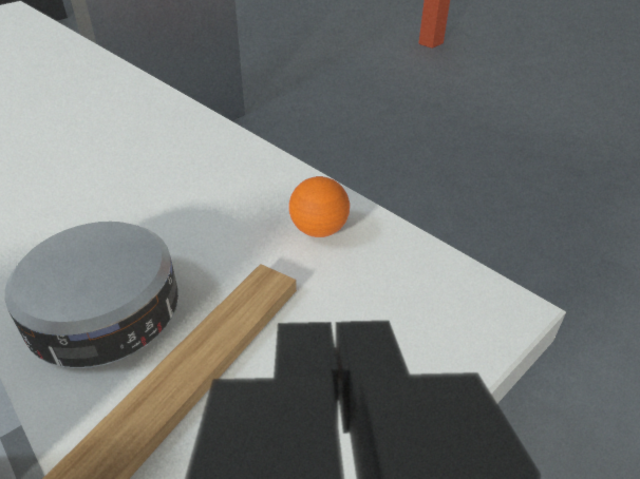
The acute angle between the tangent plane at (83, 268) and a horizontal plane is 0°.
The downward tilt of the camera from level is 41°.
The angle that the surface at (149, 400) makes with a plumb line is 90°.
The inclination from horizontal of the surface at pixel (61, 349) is 90°.
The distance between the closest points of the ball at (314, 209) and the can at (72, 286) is 8 cm.
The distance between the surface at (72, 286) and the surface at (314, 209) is 14 cm.
